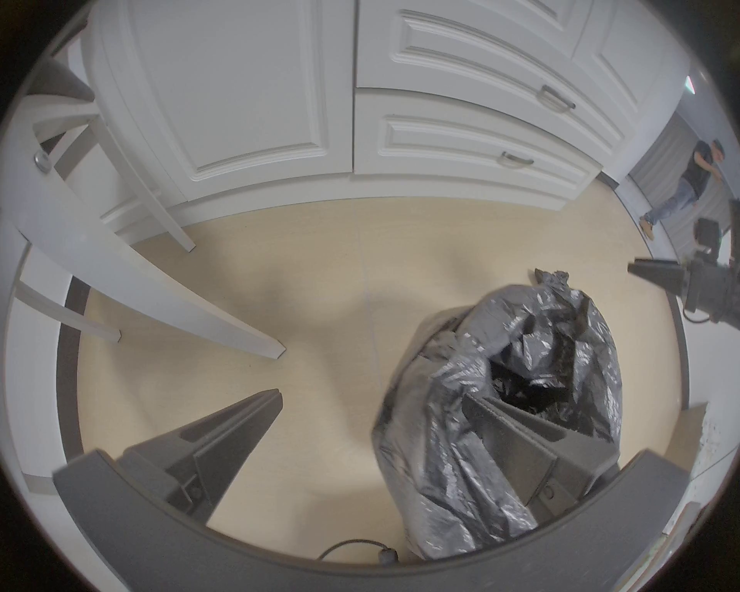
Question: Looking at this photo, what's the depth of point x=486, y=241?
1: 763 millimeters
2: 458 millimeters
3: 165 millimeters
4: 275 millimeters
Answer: 2: 458 millimeters

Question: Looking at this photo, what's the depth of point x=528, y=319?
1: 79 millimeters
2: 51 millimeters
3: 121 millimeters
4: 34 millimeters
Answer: 3: 121 millimeters

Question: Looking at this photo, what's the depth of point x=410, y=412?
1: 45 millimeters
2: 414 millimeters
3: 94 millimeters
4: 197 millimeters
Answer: 3: 94 millimeters

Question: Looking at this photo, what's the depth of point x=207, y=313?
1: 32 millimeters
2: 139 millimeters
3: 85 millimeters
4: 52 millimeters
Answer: 2: 139 millimeters

